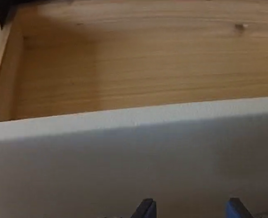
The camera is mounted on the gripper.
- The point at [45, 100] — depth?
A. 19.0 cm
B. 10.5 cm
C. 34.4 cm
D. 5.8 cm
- C
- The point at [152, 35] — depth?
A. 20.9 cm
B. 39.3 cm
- B
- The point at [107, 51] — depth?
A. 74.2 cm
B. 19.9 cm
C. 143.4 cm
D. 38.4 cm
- D
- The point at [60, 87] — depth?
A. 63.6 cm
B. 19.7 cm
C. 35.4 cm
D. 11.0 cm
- C
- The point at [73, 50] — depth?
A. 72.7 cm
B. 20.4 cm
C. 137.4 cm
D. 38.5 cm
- D
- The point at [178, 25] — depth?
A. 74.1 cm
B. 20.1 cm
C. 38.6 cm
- C
